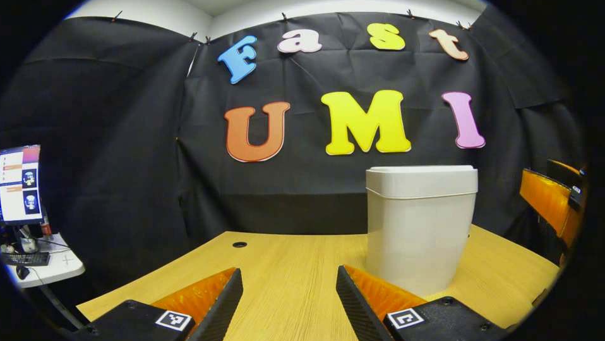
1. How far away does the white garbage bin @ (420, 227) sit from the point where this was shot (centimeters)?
Around 25.9 cm.
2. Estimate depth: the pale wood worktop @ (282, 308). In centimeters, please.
It's roughly 26.9 cm from the lens.
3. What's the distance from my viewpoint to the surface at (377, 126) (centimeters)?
Close to 77.9 cm.
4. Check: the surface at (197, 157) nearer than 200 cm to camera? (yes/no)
Yes
